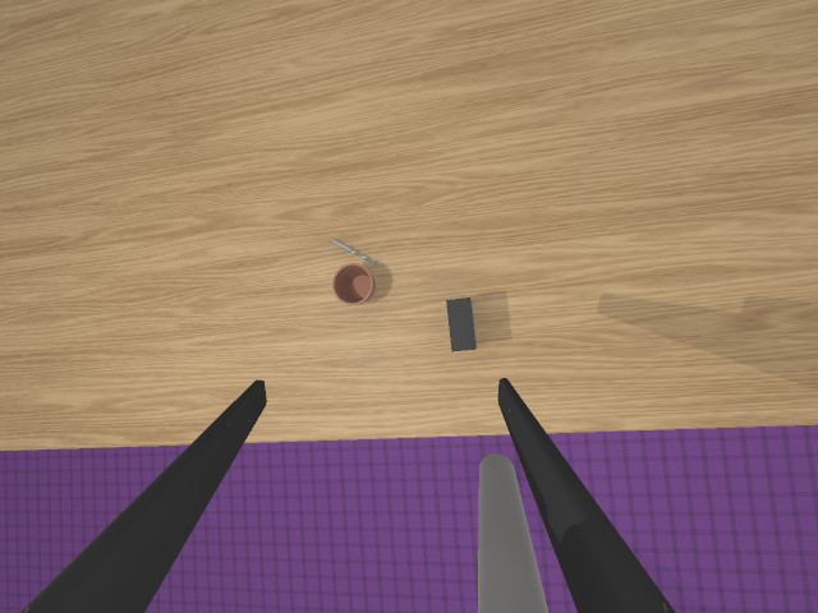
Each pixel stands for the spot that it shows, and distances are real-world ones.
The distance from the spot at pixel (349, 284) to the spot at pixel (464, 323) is 0.159 m.
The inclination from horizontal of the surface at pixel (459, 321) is 0 degrees.
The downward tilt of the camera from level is 79 degrees.
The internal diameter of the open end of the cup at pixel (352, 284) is 0.041 m.
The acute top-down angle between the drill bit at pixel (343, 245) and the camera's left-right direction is 28 degrees.
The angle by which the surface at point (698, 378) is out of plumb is 90 degrees.
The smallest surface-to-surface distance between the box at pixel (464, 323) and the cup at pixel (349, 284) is 0.084 m.
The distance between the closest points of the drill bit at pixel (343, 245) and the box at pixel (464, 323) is 0.100 m.
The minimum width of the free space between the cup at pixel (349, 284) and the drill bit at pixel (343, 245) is 0.012 m.
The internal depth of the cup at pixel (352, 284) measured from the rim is 0.037 m.
